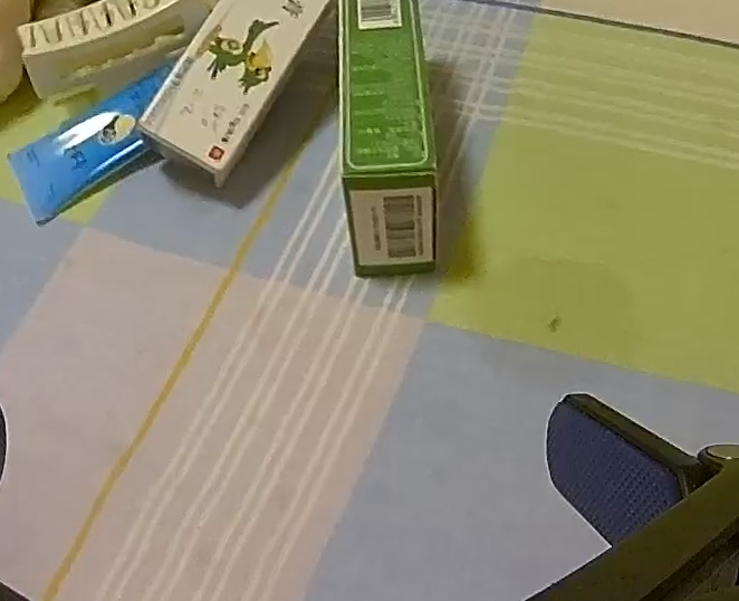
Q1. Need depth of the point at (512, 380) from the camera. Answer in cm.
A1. 27.5

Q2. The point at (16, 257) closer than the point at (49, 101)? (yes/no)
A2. Yes

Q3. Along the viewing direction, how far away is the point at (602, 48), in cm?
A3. 35.5

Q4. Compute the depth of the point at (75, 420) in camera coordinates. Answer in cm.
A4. 28.2

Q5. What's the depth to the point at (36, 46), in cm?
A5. 32.7

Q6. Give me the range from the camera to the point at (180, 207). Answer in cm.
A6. 32.9

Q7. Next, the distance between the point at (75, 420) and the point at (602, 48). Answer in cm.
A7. 27.0

